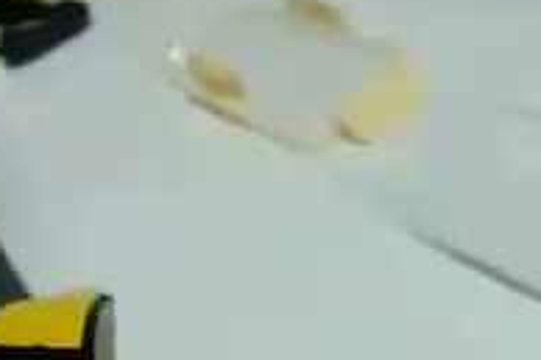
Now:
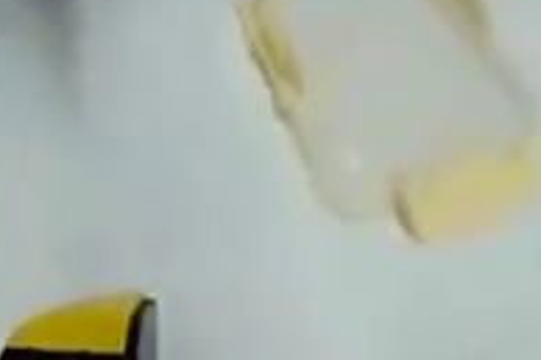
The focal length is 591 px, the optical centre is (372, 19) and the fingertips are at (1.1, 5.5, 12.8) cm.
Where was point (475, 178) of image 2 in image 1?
[381, 97]
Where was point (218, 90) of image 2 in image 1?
[180, 133]
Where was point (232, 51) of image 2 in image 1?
[180, 107]
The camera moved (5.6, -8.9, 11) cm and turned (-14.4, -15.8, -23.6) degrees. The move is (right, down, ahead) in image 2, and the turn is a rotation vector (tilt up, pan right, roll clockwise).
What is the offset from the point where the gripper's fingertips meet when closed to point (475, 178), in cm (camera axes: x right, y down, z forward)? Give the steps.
Same point in image 1: (381, 97)
Lens distortion: small
With the camera's turn undone = (381, 97) rotated by (14.4, 15.8, 23.6) degrees = (542, -17)
Disparity in y = -17 - 178 = -195 px
Pixels from centre = -17 - 19 = -36 px
Depth = (focal length · move down - pixels from centre · move ahead) / disparity = (591 · (-8.9) - (-36) · 11) / (-195) = (-5259.9 - (-396)) / (-195) = -4863.9 / (-195) = 24.9 cm
Right of the camera ≈ 4.5 cm
Down from the camera ≈ 6.9 cm
From the fingertips = (right, down, depth) - fingertips = (4.5, 6.9, 24.9) - (1.1, 5.5, 12.8) = (3.4, 1.4, 12.1) cm
Between the fingers? no
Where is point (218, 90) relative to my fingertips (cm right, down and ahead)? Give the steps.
Same point in image 1: (180, 133)
Lens distortion: significant, but it mostly cancels in the depth
With the camera's turn undone = (180, 133) rotated by (14.4, 15.8, 23.6) degrees = (348, -65)
Disparity in y = -65 - 90 = -155 px
Pixels from centre = -65 - 19 = -84 px
Depth = (focal length · move down - pixels from centre · move ahead) / disparity = (591 · (-8.9) - (-84) · 11) / (-155) = (-5259.9 - (-924)) / (-155) = -4335.9 / (-155) = 28.0 cm
Right of the camera ≈ -7.5 cm
Down from the camera ≈ 3.5 cm
From the fingertips = (right, down, depth) - fingertips = (-7.5, 3.5, 28.0) - (1.1, 5.5, 12.8) = (-8.6, -2.0, 15.2) cm
Between the fingers? no
